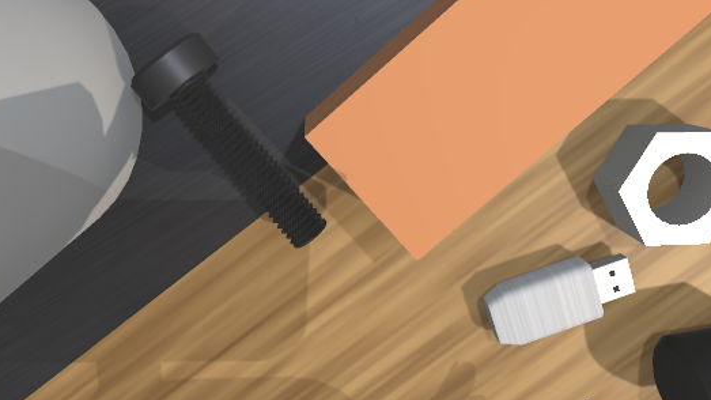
- depth diff the nut seen at (695, 196) - the surface at (189, 51): 3.2 centimeters
- the surface at (151, 138) camera range: 18.0 centimeters
- nearest to cam (the surface at (140, 246)|the block seen at (510, 71)): the block seen at (510, 71)
- depth to the plug seen at (555, 298): 19.0 centimeters
- which farther the surface at (611, 280) vs the surface at (505, 124): the surface at (611, 280)
